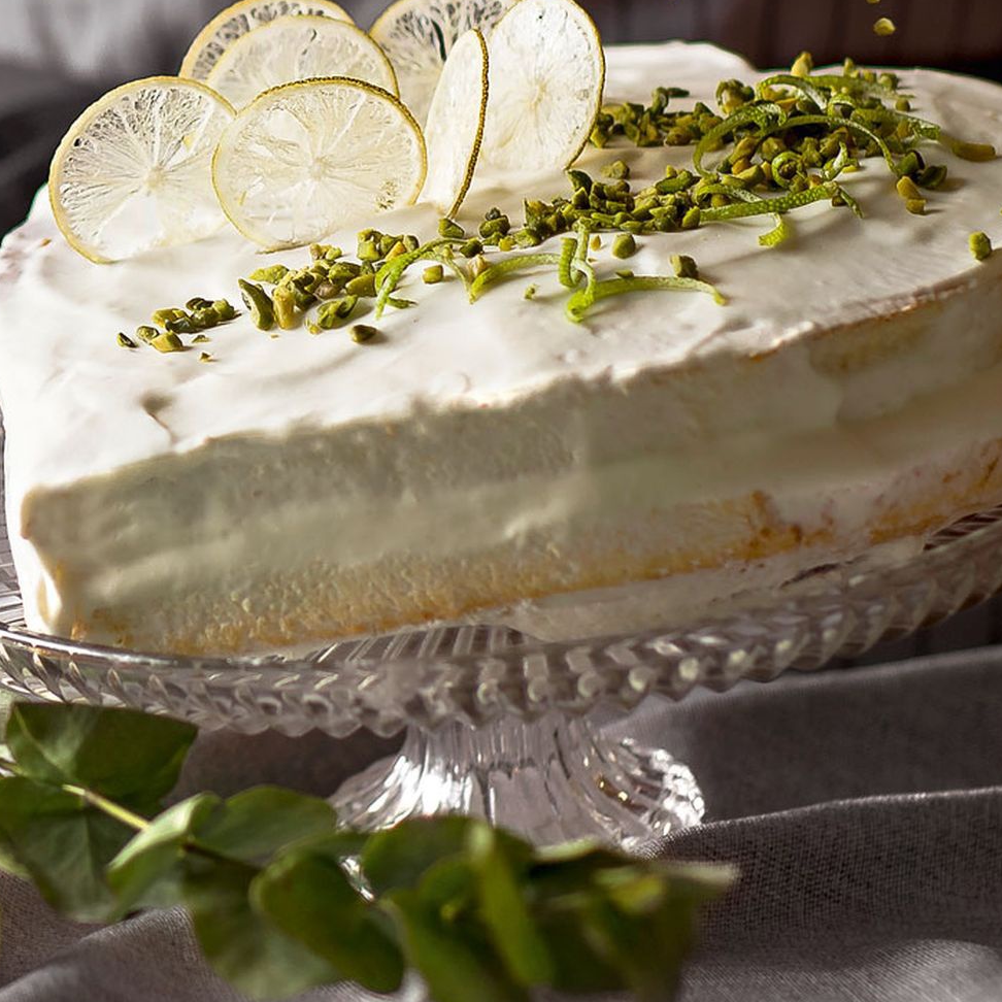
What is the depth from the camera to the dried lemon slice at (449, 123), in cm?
99.1
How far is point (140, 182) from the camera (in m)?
0.998
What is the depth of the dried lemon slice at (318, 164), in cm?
98.1
